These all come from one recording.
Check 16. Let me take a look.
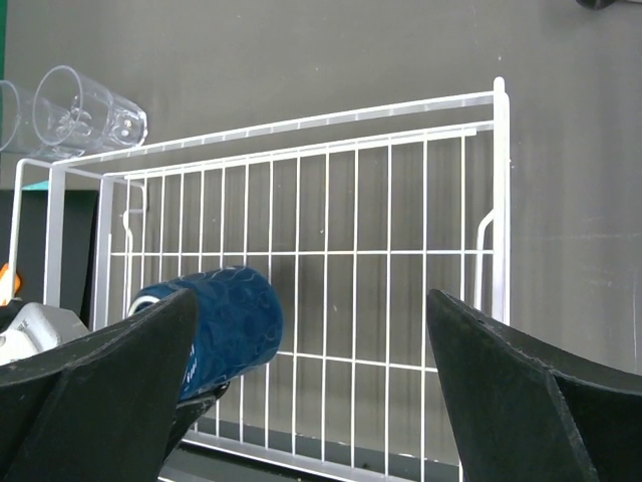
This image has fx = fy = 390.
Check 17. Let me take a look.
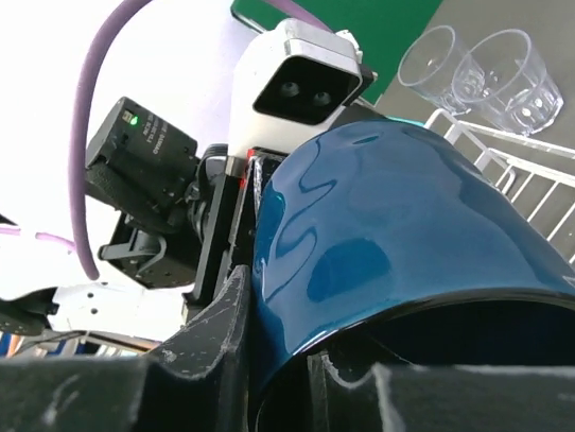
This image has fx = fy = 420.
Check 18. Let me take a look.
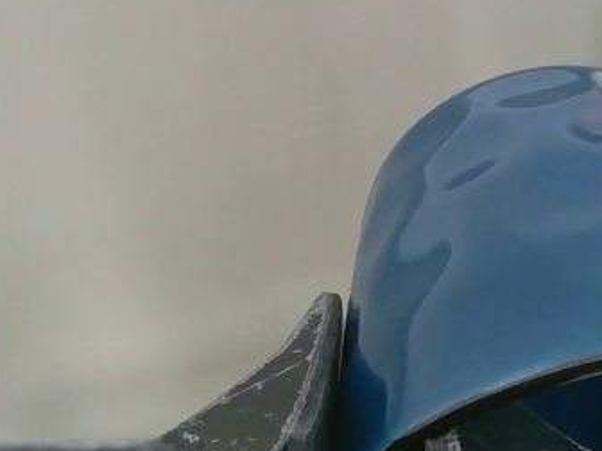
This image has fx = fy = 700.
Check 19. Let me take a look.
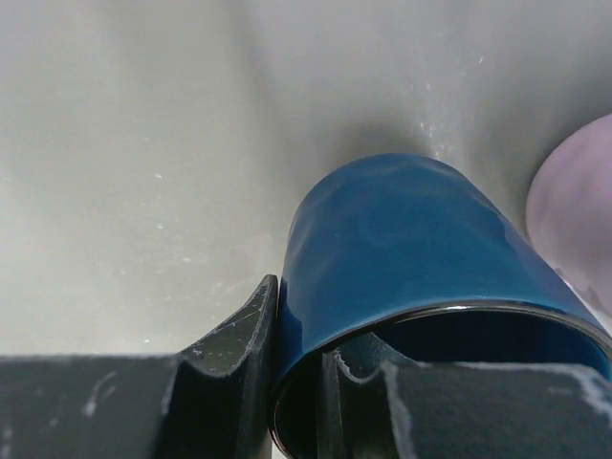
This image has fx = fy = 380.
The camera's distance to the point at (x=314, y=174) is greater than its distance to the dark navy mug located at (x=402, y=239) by 9 cm.
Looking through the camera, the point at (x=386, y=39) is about 16 cm away.
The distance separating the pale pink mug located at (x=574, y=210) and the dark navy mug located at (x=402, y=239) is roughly 13 cm.
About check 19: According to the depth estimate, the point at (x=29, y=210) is 20 cm from the camera.
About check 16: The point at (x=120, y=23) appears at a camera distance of 50 cm.
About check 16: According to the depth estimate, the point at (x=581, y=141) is 28 cm from the camera.
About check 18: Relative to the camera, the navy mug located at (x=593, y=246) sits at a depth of 9 cm.
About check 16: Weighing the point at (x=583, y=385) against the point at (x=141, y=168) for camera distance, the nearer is the point at (x=583, y=385).
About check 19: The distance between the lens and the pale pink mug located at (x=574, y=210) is 17 cm.
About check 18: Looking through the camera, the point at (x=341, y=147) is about 39 cm away.
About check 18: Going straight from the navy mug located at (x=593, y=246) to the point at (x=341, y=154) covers 31 cm.
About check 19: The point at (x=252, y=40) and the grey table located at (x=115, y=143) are 8 cm apart.
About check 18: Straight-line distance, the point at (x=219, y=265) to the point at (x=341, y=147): 10 cm.
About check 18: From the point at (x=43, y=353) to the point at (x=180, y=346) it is 9 cm.
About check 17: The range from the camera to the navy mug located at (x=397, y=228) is 9 cm.
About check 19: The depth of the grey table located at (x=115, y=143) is 18 cm.
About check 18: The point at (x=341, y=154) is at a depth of 39 cm.
